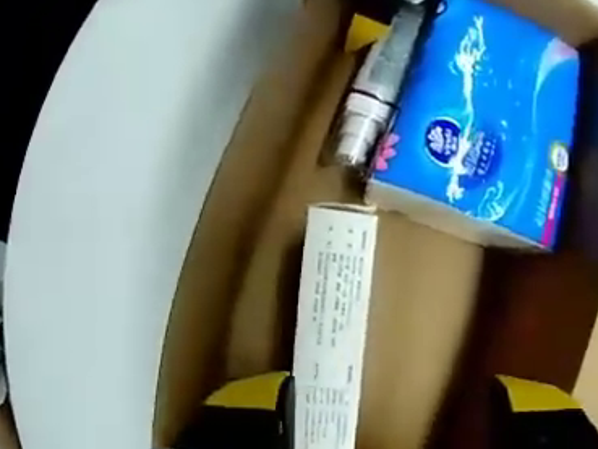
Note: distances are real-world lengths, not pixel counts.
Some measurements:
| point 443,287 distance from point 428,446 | 108 millimetres |
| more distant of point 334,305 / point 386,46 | Point 386,46 |
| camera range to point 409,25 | 174 millimetres |
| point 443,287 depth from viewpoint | 187 millimetres |
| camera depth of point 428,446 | 176 millimetres |
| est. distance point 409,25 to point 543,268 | 161 millimetres |
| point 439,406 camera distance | 179 millimetres |
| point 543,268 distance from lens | 139 millimetres |
